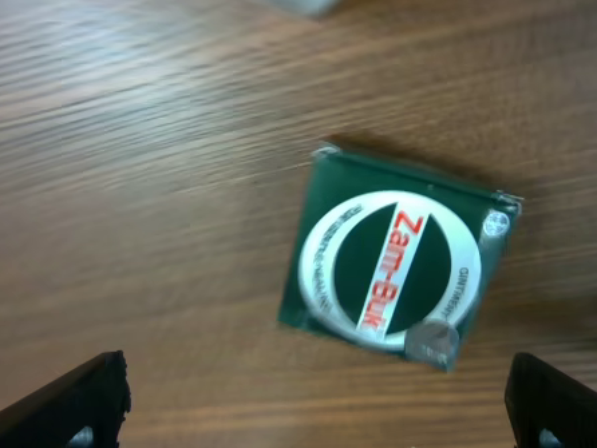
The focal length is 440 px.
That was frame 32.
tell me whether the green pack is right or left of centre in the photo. Right
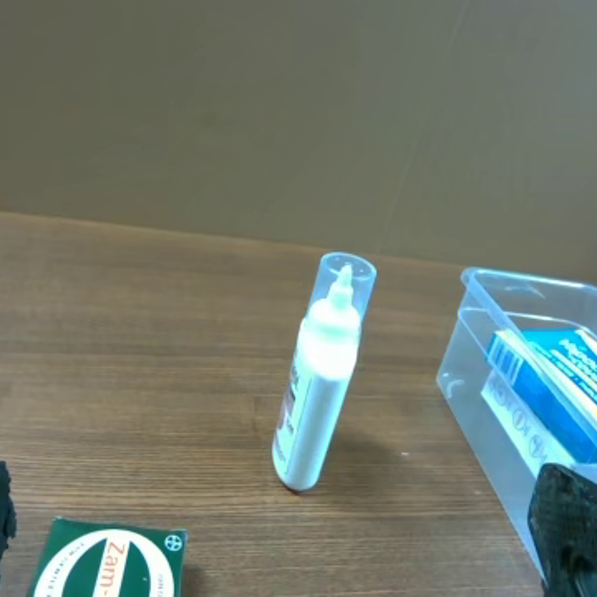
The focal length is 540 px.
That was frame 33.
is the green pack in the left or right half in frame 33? Left
